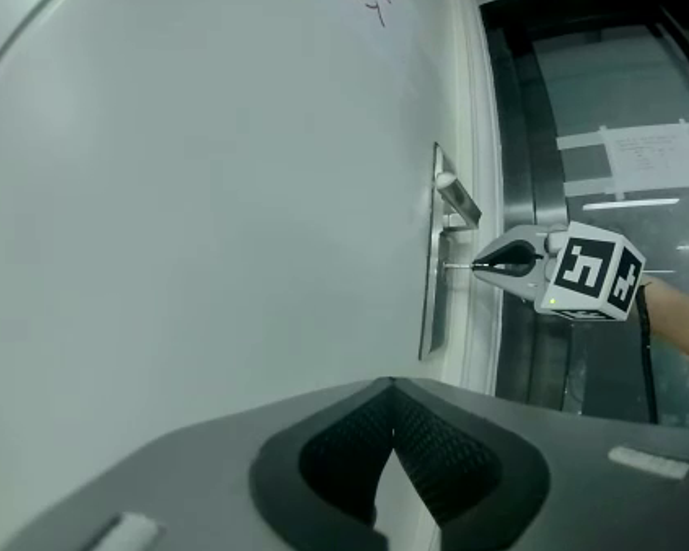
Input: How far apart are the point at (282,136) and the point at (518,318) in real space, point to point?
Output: 0.639 metres
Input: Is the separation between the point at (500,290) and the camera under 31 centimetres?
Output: No
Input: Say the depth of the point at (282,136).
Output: 0.168 metres
